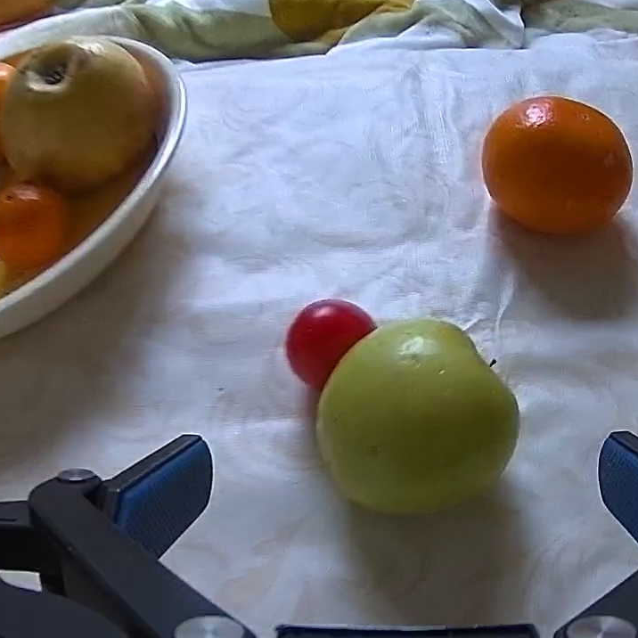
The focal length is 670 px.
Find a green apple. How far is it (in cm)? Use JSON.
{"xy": [416, 422], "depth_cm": 15.9}
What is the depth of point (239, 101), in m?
0.310
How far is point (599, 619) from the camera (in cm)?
6.2
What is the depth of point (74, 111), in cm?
23.2
